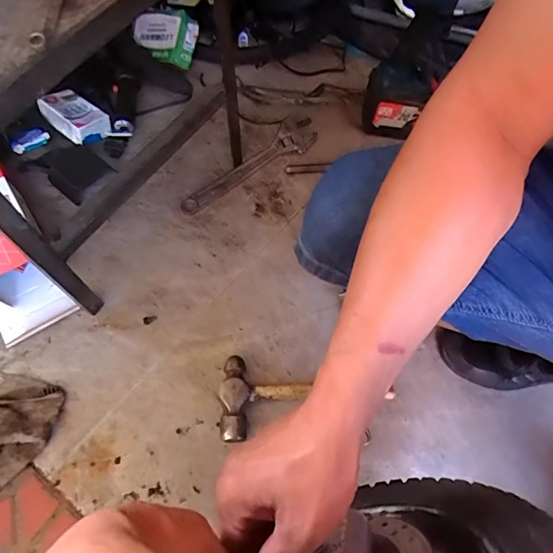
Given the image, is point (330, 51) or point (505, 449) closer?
point (505, 449)

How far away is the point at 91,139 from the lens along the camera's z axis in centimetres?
76.4

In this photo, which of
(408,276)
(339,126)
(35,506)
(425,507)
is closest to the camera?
(408,276)

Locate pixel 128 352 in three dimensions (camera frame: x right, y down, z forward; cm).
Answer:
(-21.2, 10.8, 63.4)

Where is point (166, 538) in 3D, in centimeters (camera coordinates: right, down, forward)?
(-6.1, 14.6, 24.8)

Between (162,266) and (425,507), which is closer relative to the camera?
(425,507)

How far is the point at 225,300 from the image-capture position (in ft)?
2.227

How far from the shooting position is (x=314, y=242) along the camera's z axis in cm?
42.3

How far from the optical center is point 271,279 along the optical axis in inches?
27.64

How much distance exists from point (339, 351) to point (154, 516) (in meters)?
0.149

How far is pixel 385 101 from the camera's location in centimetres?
76.0

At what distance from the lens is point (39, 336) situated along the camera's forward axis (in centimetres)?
63.2

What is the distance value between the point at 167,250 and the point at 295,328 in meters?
0.238

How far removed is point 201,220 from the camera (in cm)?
73.6

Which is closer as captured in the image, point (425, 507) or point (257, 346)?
point (425, 507)

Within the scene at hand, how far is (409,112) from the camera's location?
77.7 cm

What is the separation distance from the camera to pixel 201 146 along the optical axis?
0.791m

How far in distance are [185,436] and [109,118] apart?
547 millimetres

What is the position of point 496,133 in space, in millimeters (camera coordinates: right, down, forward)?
(150, -97, 302)

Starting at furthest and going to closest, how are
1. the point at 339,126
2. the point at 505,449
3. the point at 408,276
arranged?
the point at 339,126 → the point at 505,449 → the point at 408,276

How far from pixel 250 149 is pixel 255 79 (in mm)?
165

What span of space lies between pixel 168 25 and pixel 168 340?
0.615 meters

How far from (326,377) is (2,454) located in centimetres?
47.9
